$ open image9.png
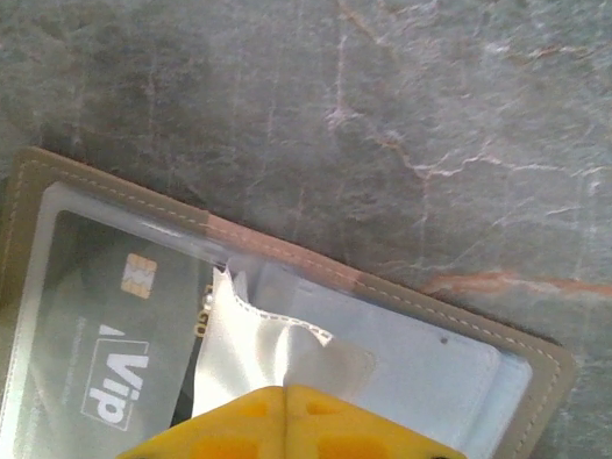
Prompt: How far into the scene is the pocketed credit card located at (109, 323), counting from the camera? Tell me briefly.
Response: Close to 13.4 centimeters.

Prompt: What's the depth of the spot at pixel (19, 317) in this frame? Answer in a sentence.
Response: That's 13.9 centimeters.

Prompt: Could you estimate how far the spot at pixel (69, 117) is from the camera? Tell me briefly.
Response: About 12.6 centimeters.

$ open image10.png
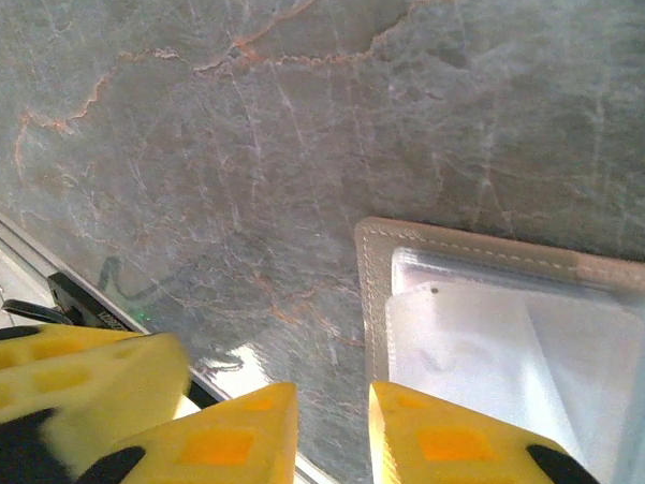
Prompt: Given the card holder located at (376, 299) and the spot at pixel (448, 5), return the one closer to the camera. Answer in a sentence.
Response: Pretty sure it's the spot at pixel (448, 5).

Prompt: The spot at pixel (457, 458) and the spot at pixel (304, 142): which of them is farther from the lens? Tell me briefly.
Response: the spot at pixel (304, 142)

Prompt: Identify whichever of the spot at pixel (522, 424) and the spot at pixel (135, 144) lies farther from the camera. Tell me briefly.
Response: Probably the spot at pixel (135, 144).

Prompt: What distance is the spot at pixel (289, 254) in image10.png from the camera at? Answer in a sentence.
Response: Its depth is about 15.8 centimeters.

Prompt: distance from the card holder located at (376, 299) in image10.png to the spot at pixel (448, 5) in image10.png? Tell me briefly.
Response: Roughly 8.7 centimeters in a straight line.

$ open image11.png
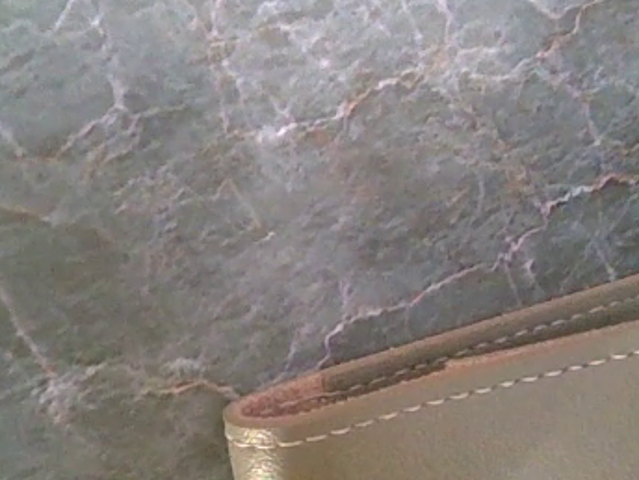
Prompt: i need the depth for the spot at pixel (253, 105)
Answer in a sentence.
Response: I'd estimate 8.7 centimeters.

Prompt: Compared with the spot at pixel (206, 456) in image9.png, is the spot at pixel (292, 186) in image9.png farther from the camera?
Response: Yes.

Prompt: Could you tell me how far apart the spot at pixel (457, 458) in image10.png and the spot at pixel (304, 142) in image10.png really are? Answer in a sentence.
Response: They're about 9.8 centimeters apart.

